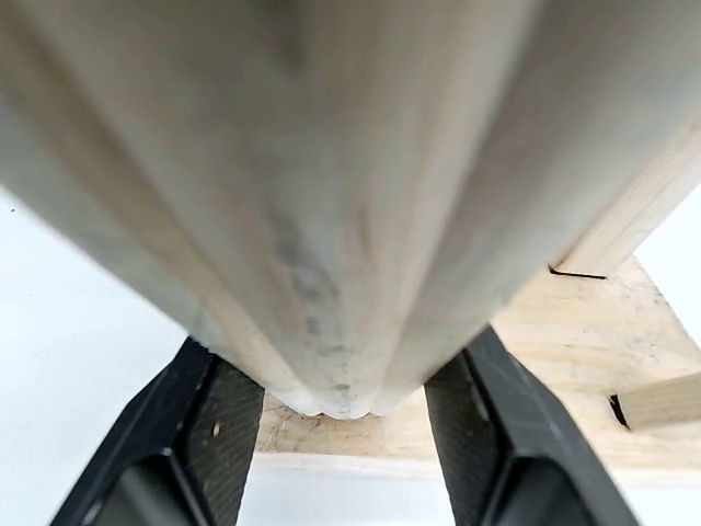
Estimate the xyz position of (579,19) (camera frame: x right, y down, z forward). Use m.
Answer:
(0.021, -0.024, 0.030)

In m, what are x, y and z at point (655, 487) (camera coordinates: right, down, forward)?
(0.119, 0.078, 0.126)

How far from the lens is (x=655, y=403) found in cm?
12.6

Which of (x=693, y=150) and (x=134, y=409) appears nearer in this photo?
(x=134, y=409)

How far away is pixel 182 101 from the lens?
0.03m

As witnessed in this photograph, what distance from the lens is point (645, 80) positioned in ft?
0.11

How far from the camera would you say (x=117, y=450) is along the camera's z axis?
0.06 meters

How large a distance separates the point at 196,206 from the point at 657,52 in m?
0.05

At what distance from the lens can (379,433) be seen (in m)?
0.12

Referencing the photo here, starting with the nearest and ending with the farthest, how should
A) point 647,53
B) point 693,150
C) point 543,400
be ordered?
point 647,53, point 543,400, point 693,150

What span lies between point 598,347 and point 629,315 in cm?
3.6

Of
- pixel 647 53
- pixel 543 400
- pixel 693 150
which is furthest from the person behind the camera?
pixel 693 150

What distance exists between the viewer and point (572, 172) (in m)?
0.04

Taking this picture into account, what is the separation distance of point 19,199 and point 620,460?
186mm

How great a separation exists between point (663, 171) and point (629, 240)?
39mm

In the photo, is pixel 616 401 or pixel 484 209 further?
pixel 616 401

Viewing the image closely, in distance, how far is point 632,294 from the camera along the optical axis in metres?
0.19

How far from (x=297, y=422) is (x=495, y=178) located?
0.349 ft

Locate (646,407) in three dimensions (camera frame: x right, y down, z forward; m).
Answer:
(0.116, 0.048, 0.128)

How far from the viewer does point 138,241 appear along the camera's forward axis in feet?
0.15

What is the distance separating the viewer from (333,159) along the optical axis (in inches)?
1.45

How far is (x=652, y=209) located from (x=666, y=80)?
164 mm

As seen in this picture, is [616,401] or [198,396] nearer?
[198,396]
